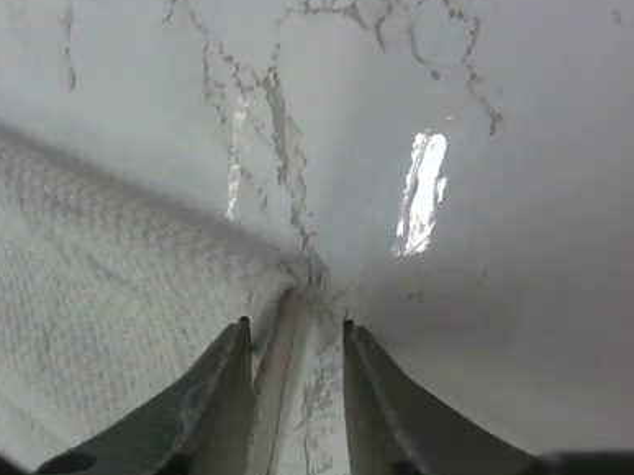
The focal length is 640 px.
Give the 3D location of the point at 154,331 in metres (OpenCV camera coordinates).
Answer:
(-0.046, 0.027, 0.180)

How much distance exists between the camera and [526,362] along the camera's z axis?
13.3 centimetres

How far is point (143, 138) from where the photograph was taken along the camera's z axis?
0.18 meters

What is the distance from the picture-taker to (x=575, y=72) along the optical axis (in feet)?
0.39

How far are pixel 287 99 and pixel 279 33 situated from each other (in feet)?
0.05

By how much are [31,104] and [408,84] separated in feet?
0.42

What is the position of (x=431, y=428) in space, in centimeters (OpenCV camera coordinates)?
(1.6, 2.6, 8.7)

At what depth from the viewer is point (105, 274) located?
0.610 ft

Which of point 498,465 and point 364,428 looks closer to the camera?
point 498,465

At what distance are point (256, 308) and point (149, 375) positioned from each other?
1.86 inches

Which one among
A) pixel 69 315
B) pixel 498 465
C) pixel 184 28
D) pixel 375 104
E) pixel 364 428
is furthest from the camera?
pixel 69 315

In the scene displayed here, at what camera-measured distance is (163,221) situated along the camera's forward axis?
176 millimetres

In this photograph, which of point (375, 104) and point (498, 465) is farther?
point (375, 104)

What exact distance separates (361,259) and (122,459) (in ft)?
0.28

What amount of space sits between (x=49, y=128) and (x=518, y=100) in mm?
143

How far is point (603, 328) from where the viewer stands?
0.12 metres

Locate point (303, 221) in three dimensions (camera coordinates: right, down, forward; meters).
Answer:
(-0.003, -0.004, 0.156)

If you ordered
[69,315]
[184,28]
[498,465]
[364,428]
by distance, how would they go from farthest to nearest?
[69,315] → [184,28] → [364,428] → [498,465]

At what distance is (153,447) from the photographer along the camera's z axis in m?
0.08

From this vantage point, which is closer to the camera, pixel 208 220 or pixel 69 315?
pixel 208 220

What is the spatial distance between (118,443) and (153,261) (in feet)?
0.32

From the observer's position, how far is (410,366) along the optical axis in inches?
5.81

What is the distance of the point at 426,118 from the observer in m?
0.14
